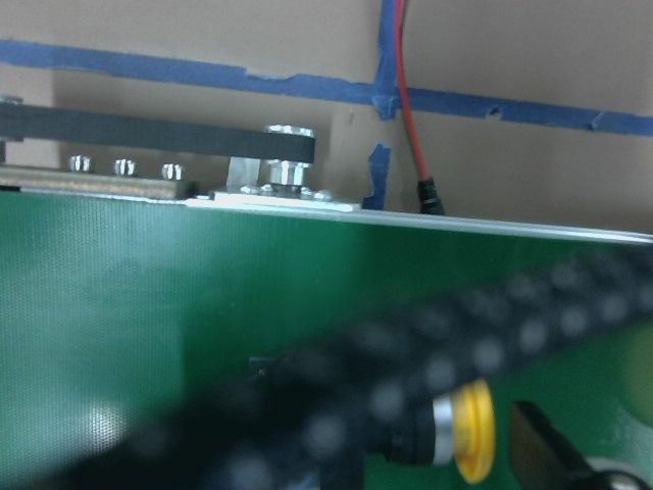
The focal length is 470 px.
From the viewpoint of this photo, the spot at (38, 341) is 5.9 in away.
The straight-line distance between the spot at (38, 341) and the spot at (364, 221) is 4.4 in.
Looking at the spot at (364, 221) and the spot at (160, 450), the one further back is the spot at (364, 221).
